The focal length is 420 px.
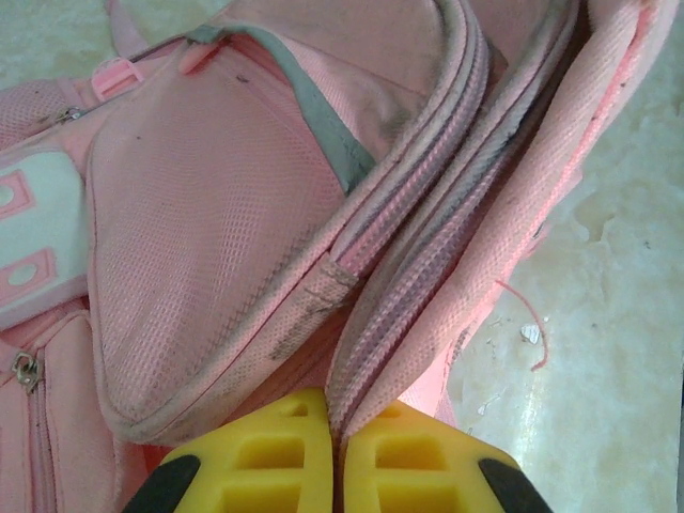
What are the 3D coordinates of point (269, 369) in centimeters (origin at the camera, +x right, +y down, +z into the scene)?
(-1.4, 2.4, 9.2)

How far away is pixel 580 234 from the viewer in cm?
31.0

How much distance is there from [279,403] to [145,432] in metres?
0.042

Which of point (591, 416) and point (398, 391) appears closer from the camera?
point (398, 391)

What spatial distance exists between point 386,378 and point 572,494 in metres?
0.245

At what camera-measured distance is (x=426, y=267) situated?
0.073 metres

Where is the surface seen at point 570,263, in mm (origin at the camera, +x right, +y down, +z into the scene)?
(169, 2, 301)

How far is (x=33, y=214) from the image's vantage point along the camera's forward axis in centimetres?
21.8

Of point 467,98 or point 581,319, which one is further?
point 581,319

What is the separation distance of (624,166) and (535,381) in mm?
198

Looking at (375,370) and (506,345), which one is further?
(506,345)

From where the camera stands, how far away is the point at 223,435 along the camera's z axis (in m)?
0.070

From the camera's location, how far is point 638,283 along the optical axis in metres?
0.297

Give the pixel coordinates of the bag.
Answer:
(214, 214)

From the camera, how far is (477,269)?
0.070 metres

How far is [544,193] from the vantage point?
69 millimetres

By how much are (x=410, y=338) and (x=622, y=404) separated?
0.881 ft

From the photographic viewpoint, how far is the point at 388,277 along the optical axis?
0.077 meters
